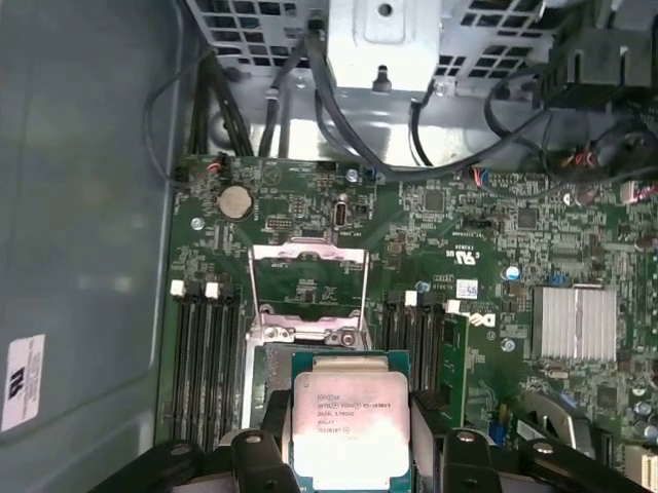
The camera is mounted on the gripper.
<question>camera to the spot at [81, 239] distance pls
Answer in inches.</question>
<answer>6.7 inches</answer>
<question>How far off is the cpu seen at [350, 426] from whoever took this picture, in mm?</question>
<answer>152 millimeters</answer>
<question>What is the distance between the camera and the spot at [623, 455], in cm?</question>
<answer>24.0 centimeters</answer>
